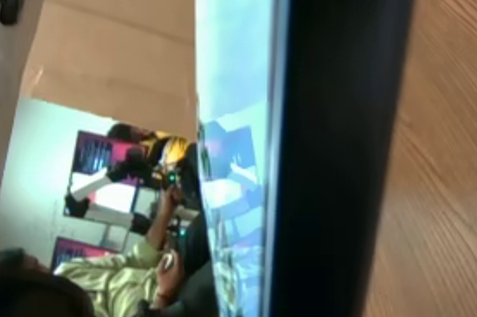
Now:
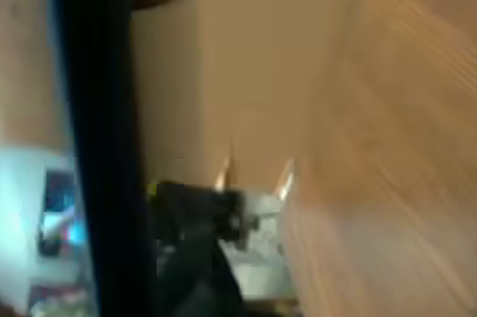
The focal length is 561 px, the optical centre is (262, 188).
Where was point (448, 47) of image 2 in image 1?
out of view
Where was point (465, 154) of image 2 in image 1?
out of view
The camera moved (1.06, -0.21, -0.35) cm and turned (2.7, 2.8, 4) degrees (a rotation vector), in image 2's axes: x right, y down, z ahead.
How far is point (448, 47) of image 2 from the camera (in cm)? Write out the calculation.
Same point in image 1: out of view, so can't triangulate
Depth by eye ~ 54.5 cm
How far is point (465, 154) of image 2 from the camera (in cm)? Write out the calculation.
Same point in image 1: out of view, so can't triangulate
Depth by eye ~ 49.4 cm
